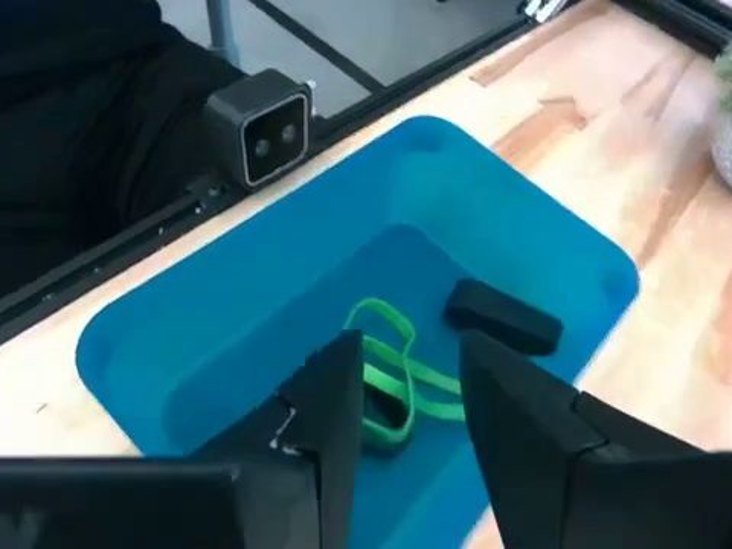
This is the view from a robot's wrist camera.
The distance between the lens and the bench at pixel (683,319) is 28cm.
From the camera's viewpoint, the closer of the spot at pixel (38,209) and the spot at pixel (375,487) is the spot at pixel (375,487).
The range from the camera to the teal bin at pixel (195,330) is 20cm.
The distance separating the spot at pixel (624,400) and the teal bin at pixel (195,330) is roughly 21cm.
